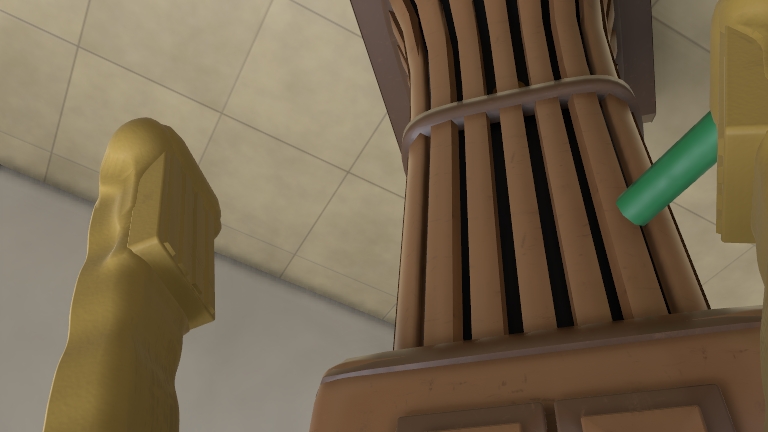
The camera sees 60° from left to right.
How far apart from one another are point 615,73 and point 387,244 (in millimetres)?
946

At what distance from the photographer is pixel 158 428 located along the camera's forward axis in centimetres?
9.4

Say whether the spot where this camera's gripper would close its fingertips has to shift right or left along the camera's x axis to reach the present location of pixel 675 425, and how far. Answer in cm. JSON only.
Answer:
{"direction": "right", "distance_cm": 15.1}

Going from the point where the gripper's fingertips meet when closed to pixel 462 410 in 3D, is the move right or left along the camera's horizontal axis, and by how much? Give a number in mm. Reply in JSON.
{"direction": "right", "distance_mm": 39}

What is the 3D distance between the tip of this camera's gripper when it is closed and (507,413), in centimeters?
31.4

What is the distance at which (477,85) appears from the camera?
2.475 ft

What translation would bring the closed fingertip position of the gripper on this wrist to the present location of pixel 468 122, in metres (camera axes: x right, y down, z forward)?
(0.079, -0.077, 0.570)

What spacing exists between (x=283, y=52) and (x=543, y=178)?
0.803 m

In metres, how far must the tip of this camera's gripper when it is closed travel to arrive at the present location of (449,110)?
0.599

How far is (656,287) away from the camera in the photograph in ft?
1.564

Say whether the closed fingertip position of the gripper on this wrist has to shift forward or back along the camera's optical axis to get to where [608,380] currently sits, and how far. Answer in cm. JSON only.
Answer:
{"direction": "forward", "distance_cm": 27.7}

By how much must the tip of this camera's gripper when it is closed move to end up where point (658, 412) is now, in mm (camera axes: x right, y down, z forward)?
(145, 132, 244)

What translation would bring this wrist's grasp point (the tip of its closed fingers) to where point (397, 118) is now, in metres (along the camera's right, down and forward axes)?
(0.015, -0.158, 1.092)

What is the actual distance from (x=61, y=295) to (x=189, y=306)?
143.8 centimetres

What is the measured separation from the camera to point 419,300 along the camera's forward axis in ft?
1.801

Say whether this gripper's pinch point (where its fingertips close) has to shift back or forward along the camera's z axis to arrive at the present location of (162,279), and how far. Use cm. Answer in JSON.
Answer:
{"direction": "back", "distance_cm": 2.0}

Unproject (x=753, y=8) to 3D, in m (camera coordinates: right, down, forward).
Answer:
(0.057, -0.032, 0.104)

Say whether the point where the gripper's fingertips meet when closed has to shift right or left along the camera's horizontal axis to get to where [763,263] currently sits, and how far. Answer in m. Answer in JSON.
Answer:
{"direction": "right", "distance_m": 0.040}

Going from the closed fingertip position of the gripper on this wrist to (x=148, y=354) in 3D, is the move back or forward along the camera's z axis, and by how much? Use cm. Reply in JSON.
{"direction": "back", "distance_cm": 3.2}

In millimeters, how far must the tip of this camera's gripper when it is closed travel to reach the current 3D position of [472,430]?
311
